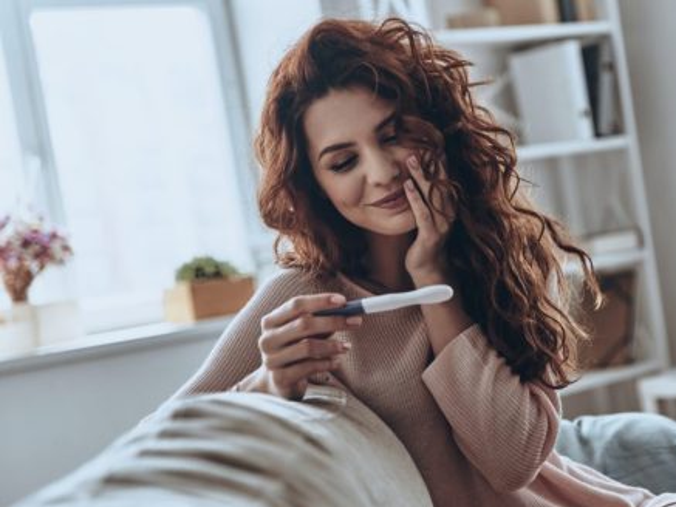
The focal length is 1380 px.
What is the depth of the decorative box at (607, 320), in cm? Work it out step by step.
Endpoints: (609, 272), (605, 368)
Real span: about 30.0 cm
Span in the image = sqrt((609 - 605)^2 + (368 - 272)^2) = 96 px
Depth = focal length * real span / span in the image = 1380 * 30.0 / 96 = 431.2 cm
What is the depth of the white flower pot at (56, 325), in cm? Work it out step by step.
Endpoints: (36, 323), (81, 323)
Real span: about 11.2 cm
Span in the image = 81 - 36 = 45 px
Depth = focal length * real span / span in the image = 1380 * 11.2 / 45 = 343.5 cm
